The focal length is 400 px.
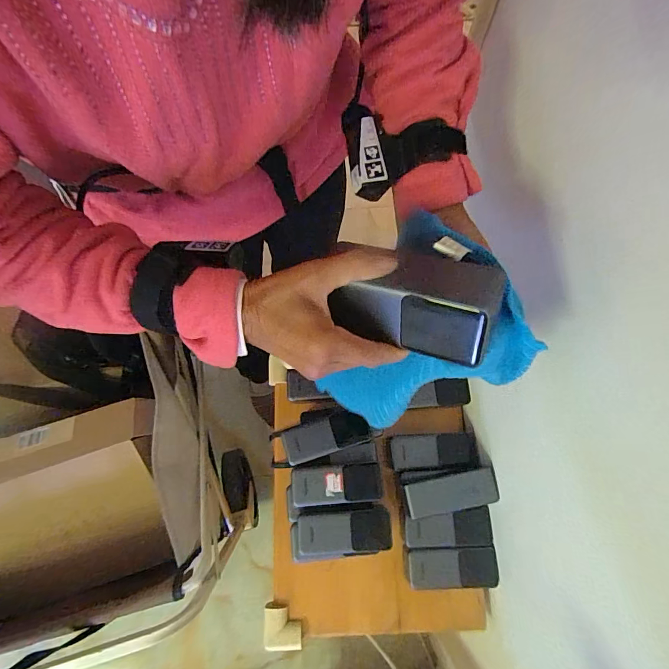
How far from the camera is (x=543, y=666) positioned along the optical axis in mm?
475

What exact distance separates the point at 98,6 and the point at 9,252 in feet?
0.514

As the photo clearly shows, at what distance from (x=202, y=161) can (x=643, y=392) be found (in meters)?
0.376

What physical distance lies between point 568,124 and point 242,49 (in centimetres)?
29.8

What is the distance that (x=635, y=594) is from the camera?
326 millimetres

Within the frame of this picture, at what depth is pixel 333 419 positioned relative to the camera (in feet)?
1.994

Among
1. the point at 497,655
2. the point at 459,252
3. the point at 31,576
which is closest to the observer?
the point at 459,252

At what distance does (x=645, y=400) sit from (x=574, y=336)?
0.083m

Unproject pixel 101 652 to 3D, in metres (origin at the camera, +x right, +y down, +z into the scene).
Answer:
(-0.284, 0.388, 0.485)

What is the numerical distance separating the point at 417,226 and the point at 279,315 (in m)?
0.161

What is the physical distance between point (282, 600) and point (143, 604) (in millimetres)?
204

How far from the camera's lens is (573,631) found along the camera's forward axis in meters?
0.409

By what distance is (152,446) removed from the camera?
0.650 meters

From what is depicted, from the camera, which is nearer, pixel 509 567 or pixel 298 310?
pixel 298 310

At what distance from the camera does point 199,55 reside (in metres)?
0.209

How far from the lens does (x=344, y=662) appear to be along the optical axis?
0.963 metres

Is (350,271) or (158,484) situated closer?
(350,271)

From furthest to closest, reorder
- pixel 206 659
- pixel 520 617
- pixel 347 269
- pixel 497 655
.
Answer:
pixel 206 659, pixel 497 655, pixel 520 617, pixel 347 269

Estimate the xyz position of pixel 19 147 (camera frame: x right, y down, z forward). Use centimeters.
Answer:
(-18.7, -11.1, 23.6)

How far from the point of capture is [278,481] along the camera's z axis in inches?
26.95

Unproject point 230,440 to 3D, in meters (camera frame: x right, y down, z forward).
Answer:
(-0.294, 0.299, 1.124)

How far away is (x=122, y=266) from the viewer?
27.2cm

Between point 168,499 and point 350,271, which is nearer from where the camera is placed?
point 350,271
